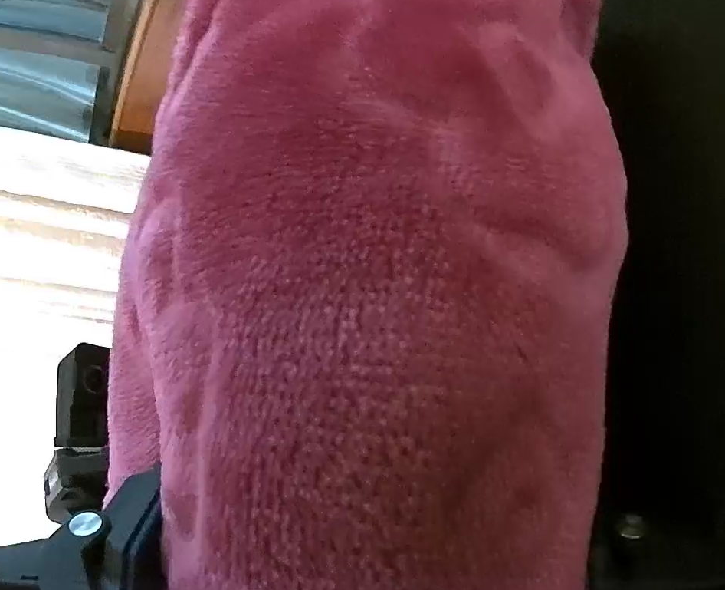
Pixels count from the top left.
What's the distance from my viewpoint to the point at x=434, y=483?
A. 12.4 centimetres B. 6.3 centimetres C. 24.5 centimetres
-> B
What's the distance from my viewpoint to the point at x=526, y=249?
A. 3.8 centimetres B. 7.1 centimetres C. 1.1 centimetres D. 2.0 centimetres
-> B
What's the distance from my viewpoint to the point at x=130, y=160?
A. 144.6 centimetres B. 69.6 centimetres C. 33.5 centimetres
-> B
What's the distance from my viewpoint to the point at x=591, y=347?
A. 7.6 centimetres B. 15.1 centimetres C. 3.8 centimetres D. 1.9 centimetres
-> A
